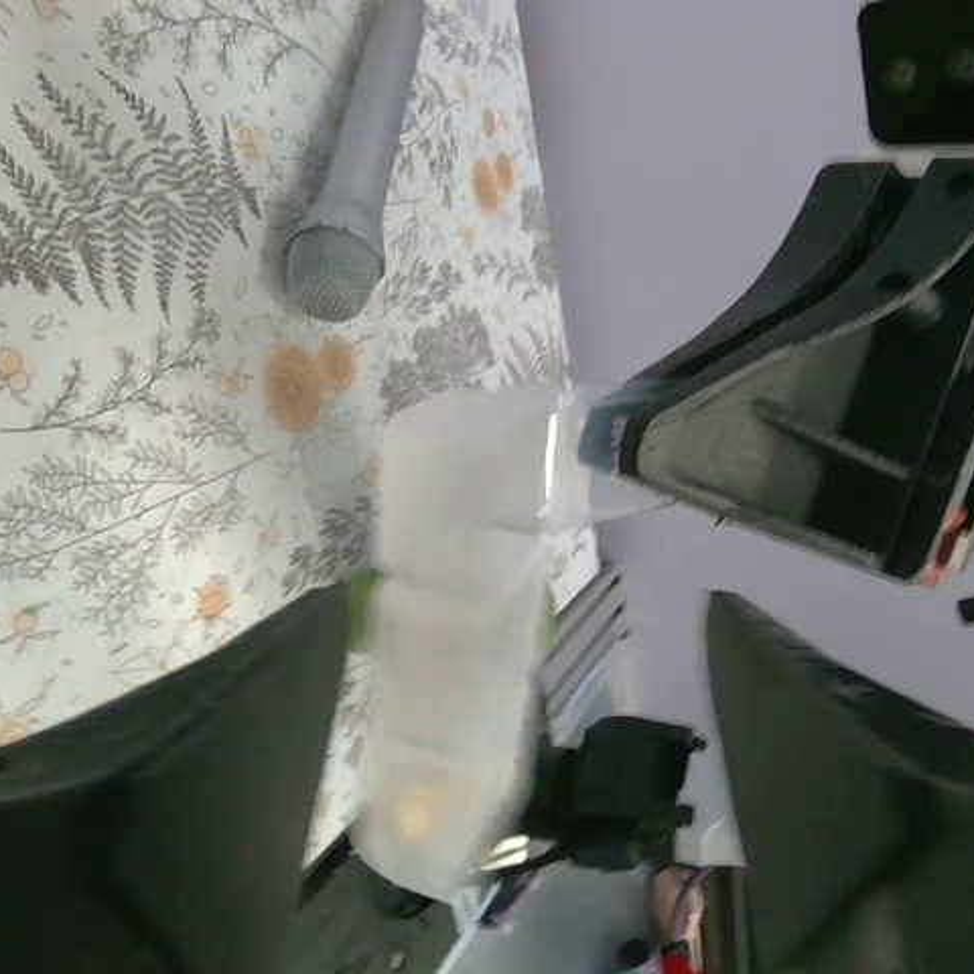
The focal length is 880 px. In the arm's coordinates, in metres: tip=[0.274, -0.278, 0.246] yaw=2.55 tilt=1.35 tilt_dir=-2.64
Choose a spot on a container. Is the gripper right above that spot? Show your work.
Container: pixel (451, 609)
Spot straight below the gripper: (475, 606)
Gap right in the picture ≈ -0.001 m
Gap up in the picture ≈ -0.001 m
Picture right, in the arm's axes = (cos(yaw), sin(yaw)) = (cos(2.55), sin(2.55)) = (-0.830, 0.558)
Picture up, in the arm's axes = (-sin(yaw), cos(yaw)) = (-0.558, -0.830)
Move = gap right × picture right + gap up × picture up = -0.001 × (-0.830, 0.558) + (-0.001) × (-0.558, -0.830) = (0.001, 0.000) m
Goal = tip + move = (0.274, -0.278) + (0.001, 0.000) = (0.275, -0.278) m
Length of the move = √(0.001² + 0.000²) = 0.001 m
Lined up (within 0.02 m)? 0.001 < 0.02, so yes
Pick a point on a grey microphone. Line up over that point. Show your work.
Grey microphone: pixel (350, 181)
Spot straight below the gripper: (475, 606)
Gap right in the picture ≈ 0.200 m (measured in the arm's xy plane; from this camera angle, the point appears left of the landing spot)
Gap up in the picture ≈ 0.232 m
Picture right, in the arm's axes = (cos(yaw), sin(yaw)) = (cos(2.55), sin(2.55)) = (-0.830, 0.558)
Picture up, in the arm's axes = (-sin(yaw), cos(yaw)) = (-0.558, -0.830)
Move = gap right × picture right + gap up × picture up = 0.200 × (-0.830, 0.558) + 0.232 × (-0.558, -0.830) = (-0.295, -0.081) m
Goal = tip + move = (0.274, -0.278) + (-0.295, -0.081) = (-0.021, -0.359) m
Length of the move = √((-0.295)² + (-0.081)²) = 0.306 m
Lined up already (within 0.02 m)? 0.306 ≥ 0.02, so no
